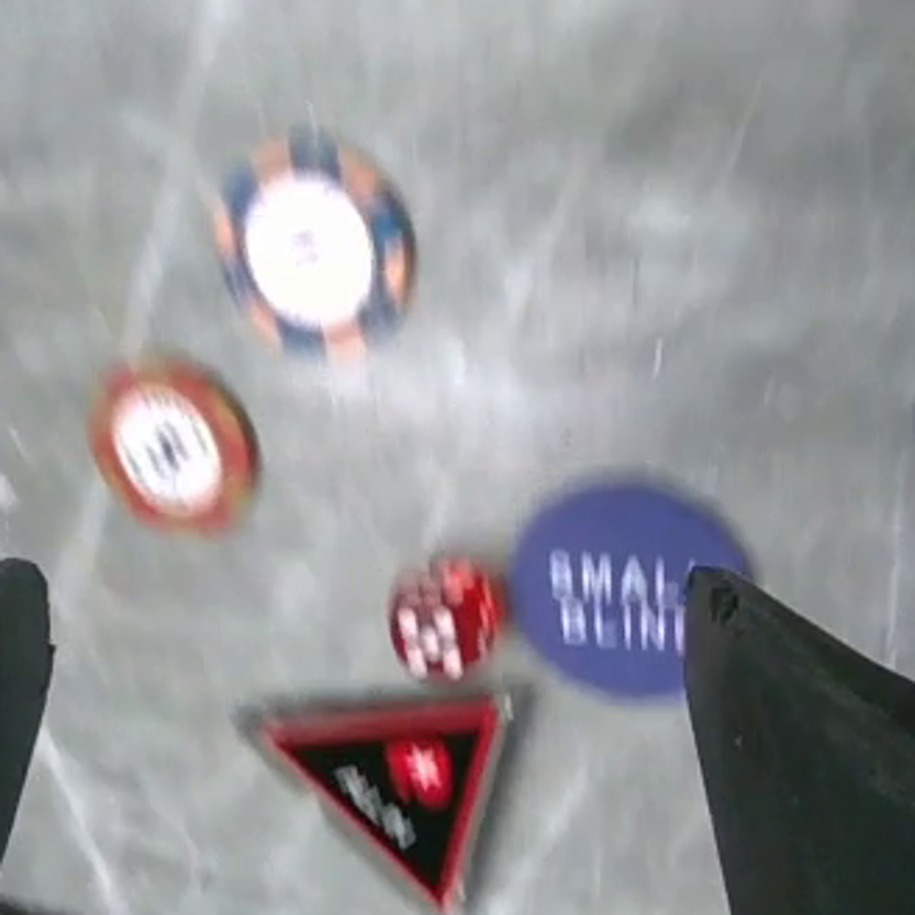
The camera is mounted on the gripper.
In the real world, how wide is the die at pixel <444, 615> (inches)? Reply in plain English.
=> Looks like 1.0 inches.
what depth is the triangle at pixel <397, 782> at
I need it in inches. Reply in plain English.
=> I'd estimate 10.7 inches.
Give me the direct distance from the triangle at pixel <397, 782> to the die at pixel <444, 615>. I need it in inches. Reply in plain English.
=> ~1.9 inches
